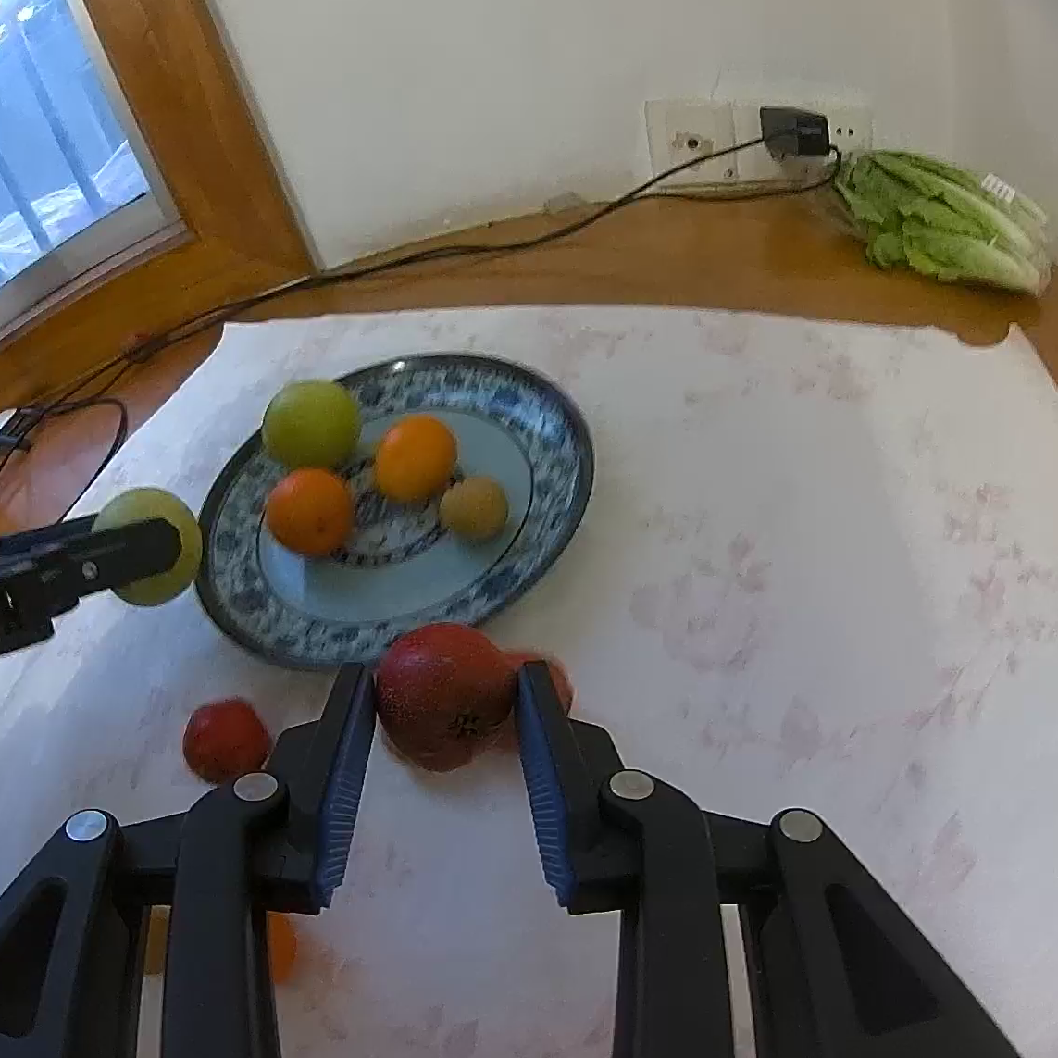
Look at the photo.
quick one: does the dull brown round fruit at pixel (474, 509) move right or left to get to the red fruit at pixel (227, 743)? left
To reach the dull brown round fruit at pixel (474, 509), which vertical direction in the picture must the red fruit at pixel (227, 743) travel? up
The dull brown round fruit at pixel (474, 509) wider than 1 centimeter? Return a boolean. True
